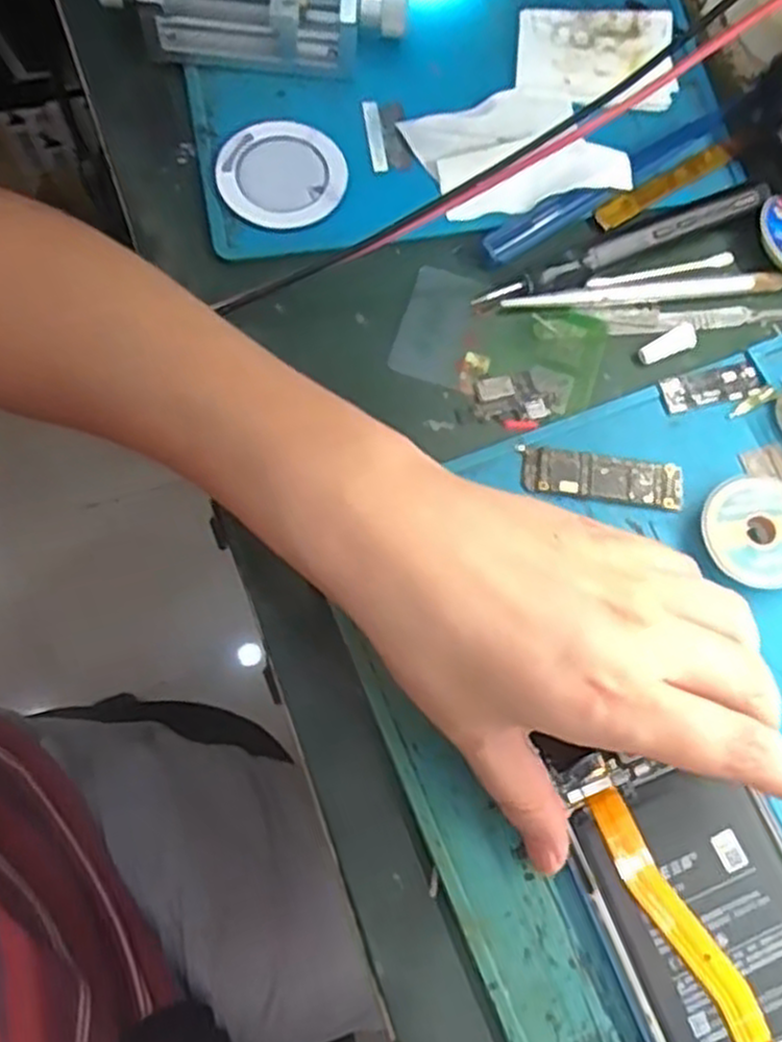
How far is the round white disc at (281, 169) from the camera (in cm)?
37.0
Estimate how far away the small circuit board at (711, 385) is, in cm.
34.8
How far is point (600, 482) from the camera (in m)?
0.33
